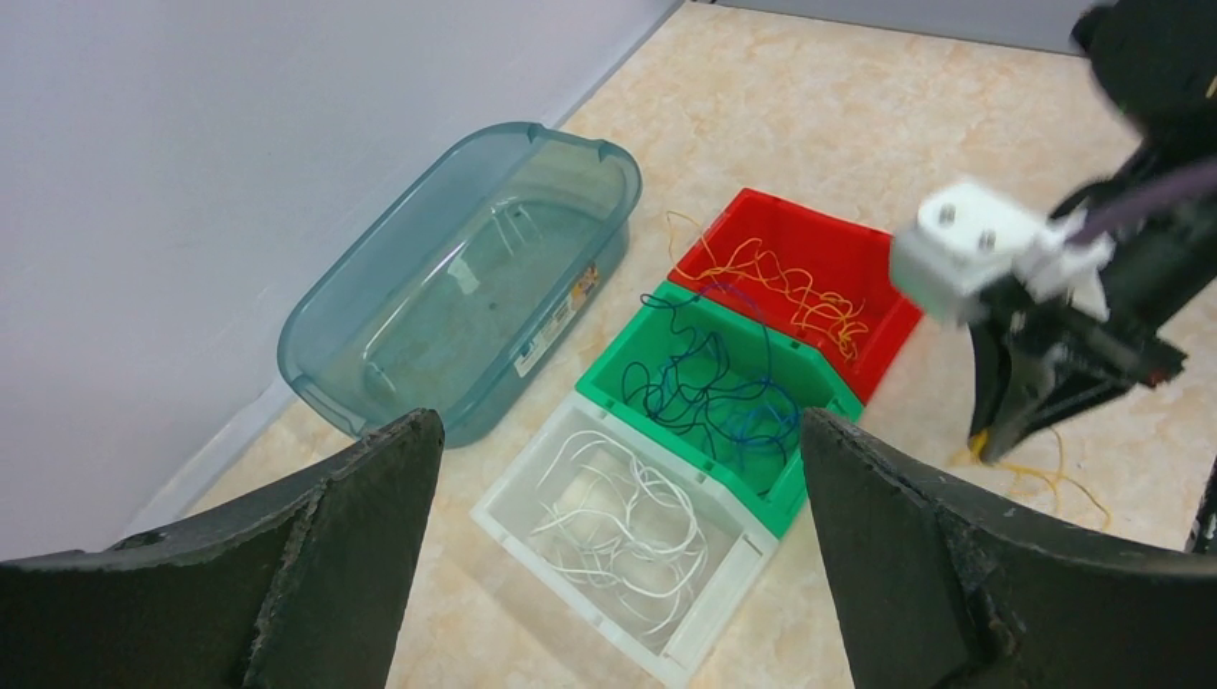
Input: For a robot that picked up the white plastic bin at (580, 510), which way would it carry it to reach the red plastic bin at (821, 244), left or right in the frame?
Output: right
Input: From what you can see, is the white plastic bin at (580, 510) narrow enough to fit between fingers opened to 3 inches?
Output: no
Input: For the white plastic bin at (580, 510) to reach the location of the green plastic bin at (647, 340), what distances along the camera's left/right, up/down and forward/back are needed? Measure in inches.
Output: right by 2.1 inches, up by 5.4 inches and forward by 0.3 inches
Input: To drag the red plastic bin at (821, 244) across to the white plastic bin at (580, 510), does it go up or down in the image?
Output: down
